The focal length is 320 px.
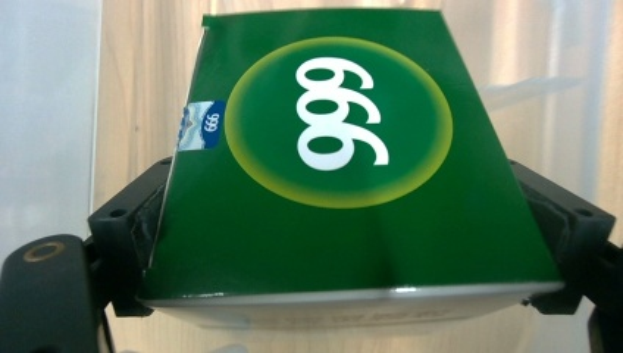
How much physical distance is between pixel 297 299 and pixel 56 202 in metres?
0.203

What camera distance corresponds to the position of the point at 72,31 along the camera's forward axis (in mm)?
190

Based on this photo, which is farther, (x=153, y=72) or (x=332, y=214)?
(x=153, y=72)

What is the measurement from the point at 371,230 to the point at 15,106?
9.30 inches

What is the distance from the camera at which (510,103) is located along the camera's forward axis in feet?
0.583

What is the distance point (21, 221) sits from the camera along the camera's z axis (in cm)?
19.6

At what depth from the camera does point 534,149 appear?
0.584 ft

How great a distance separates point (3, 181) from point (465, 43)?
0.287 metres

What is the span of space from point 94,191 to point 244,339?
128 mm

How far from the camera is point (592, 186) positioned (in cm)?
17.7

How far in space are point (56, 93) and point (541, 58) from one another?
0.283m

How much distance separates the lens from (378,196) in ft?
0.241

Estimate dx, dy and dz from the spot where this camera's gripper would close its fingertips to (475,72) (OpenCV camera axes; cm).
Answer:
(8.2, -6.0, 6.7)

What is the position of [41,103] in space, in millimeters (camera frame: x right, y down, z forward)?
(-164, -45, 192)

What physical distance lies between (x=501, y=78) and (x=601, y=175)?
0.077 metres

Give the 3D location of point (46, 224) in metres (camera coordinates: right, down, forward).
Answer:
(-0.164, 0.029, 0.195)

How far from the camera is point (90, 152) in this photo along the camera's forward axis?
192 millimetres

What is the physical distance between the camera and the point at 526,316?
0.182 metres

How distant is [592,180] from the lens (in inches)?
6.96

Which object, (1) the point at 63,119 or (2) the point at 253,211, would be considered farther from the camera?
(1) the point at 63,119

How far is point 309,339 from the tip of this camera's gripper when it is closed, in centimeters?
12.3

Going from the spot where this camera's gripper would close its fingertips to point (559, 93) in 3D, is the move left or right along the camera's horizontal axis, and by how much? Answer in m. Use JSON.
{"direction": "right", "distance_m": 0.128}

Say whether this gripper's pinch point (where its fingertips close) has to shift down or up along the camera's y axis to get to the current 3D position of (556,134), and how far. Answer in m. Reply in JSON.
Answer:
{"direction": "up", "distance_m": 0.026}

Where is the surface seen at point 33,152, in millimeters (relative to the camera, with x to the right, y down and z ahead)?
(-171, -15, 194)
